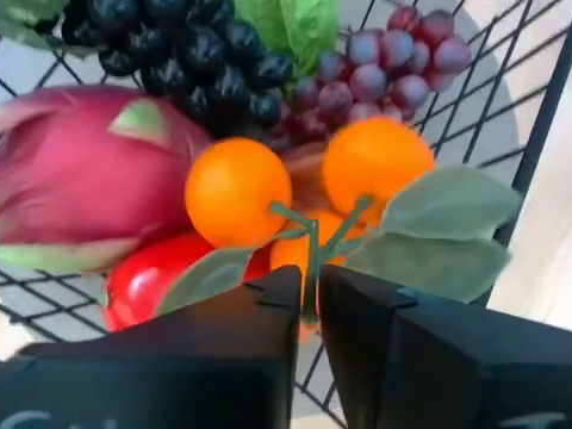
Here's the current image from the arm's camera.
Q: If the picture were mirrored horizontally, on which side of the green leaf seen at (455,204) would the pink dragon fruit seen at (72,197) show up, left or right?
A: right
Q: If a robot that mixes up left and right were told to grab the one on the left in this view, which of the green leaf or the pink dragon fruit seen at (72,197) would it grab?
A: the green leaf
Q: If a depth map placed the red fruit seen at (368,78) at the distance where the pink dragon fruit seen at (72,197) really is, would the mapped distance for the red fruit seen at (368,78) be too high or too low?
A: too low
